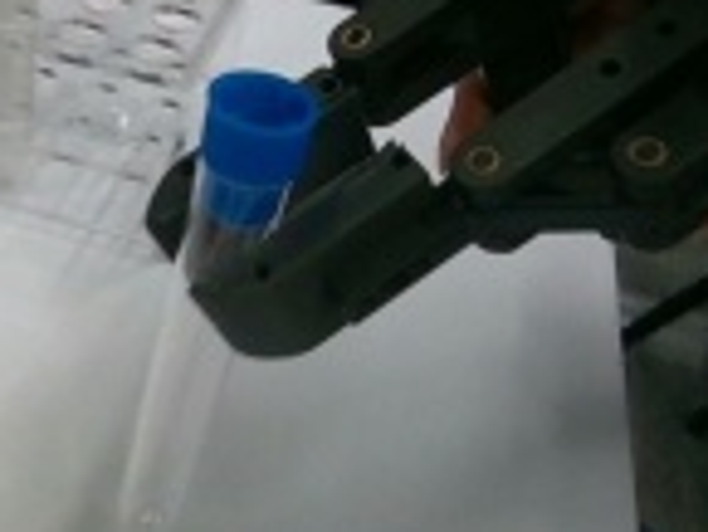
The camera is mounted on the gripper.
<question>Need depth of the tube at <197, 295> from the camera.</question>
<answer>Around 16.5 cm</answer>
<question>Please tell me the depth of the spot at <432, 319> as seen from the camera.</question>
<answer>Around 36.5 cm</answer>
<question>Ranking the spot at <236, 505> and the spot at <563, 17> by distance from the camera, which comes out farther?</question>
<answer>The spot at <236, 505></answer>
<question>When you look at this photo, can you tell me which of the two, the spot at <114, 422> or the spot at <432, 261>, is positioned farther away from the camera that took it?</question>
<answer>The spot at <114, 422></answer>
<question>Can you tell me which is farther away, the spot at <251, 80> or the spot at <12, 17>?</question>
<answer>The spot at <12, 17></answer>
<question>So how far is the spot at <114, 422> from the tube at <197, 295>?</question>
<answer>Around 14.6 cm</answer>
